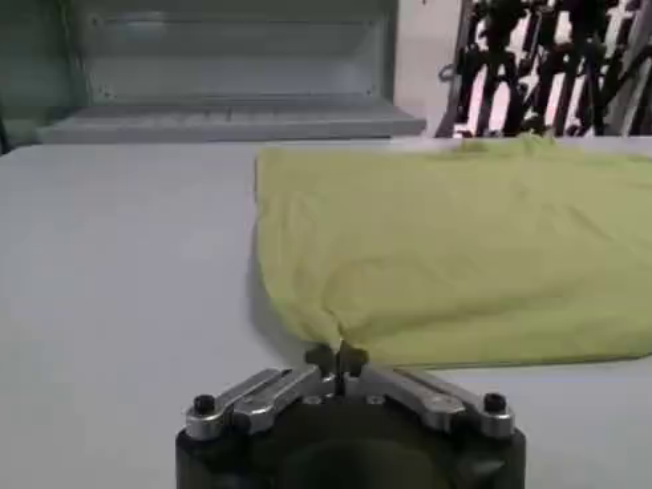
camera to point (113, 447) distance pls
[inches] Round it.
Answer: 7 inches
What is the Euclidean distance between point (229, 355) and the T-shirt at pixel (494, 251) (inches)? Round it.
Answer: 8 inches
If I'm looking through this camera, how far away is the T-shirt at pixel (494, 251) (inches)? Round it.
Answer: 13 inches
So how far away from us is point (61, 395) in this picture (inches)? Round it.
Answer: 8 inches
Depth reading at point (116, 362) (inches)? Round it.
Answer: 9 inches
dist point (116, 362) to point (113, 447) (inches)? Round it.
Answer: 2 inches
